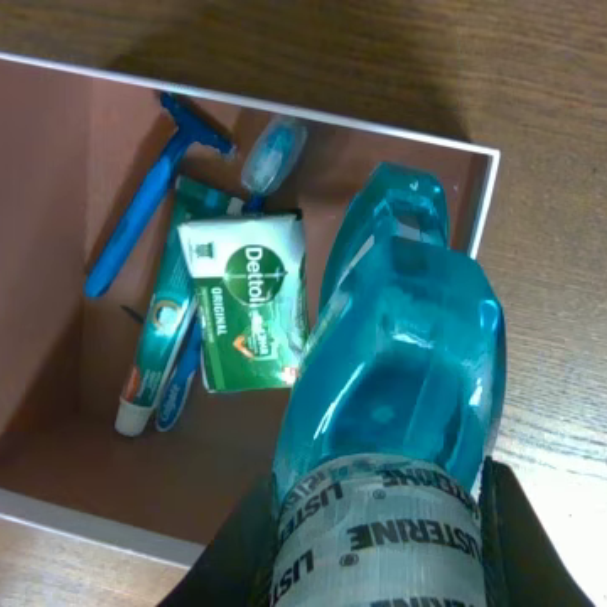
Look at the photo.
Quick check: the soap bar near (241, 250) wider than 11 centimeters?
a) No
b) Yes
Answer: a) No
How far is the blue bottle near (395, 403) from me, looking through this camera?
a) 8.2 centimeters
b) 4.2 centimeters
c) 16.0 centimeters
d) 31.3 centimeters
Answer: a) 8.2 centimeters
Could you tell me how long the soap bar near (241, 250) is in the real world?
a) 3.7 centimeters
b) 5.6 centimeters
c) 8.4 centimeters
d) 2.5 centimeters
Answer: c) 8.4 centimeters
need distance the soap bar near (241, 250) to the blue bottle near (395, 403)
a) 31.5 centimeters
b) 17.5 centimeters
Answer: b) 17.5 centimeters
